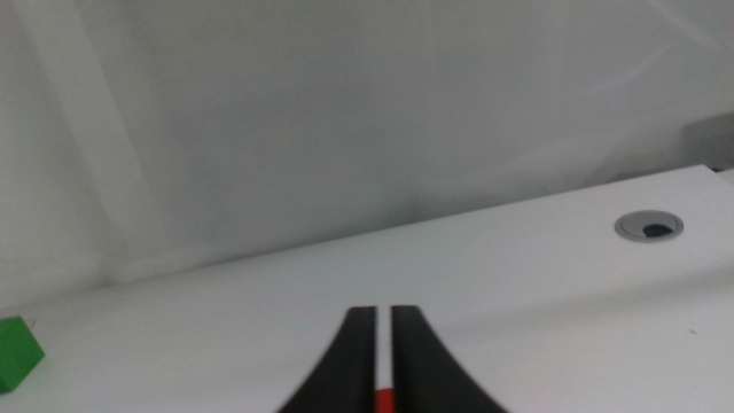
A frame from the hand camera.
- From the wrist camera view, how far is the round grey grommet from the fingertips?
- about 443 mm
